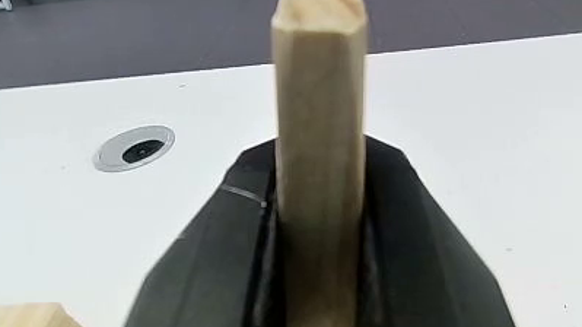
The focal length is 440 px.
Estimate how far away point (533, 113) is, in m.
0.31
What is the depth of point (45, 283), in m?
0.23
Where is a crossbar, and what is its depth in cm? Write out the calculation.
Location: (317, 78)
Edges: (277, 211), (362, 211)
Size in pixels = 362 − 277 = 85 px
Actual size ≈ 1.3 cm
Depth = focal length × actual size / size in pixels = 440 × 1.3 / 85 = 6.7 cm
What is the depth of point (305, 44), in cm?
6.2
